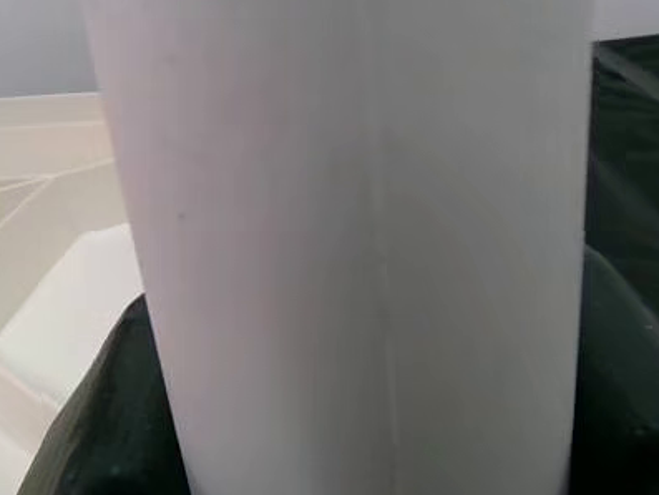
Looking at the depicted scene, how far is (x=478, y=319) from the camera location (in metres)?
0.054

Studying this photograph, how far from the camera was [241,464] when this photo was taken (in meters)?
0.057

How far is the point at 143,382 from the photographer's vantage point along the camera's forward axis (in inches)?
2.50

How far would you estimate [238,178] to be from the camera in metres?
0.051

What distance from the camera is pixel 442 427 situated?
54 mm

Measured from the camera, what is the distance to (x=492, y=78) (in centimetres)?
5.2

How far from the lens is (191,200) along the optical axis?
53mm

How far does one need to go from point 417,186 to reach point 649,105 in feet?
1.381

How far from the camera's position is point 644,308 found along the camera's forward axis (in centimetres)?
6.8

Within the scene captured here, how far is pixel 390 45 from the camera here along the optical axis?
0.162ft

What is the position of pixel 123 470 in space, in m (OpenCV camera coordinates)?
(-0.017, 0.018, 0.056)

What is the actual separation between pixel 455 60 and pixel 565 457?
36 mm

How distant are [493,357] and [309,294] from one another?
0.015 metres

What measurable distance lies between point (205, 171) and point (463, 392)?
27mm

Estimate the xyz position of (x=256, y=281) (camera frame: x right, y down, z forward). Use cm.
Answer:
(-0.6, 0.3, 5.3)

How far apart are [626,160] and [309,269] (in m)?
0.324

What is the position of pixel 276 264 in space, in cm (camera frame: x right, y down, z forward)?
(-0.4, 0.1, 5.2)

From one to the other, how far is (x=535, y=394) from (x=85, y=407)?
40mm
